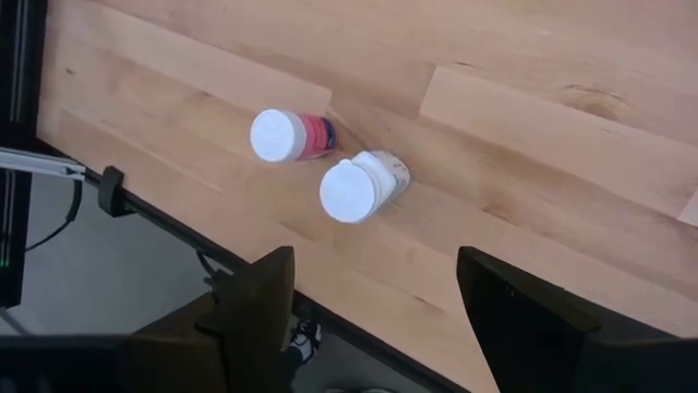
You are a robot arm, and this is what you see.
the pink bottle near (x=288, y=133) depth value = 9.9 inches
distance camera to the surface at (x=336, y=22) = 12.1 inches
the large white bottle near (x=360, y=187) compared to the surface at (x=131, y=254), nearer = the large white bottle near (x=360, y=187)
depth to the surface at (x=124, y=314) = 69.2 inches
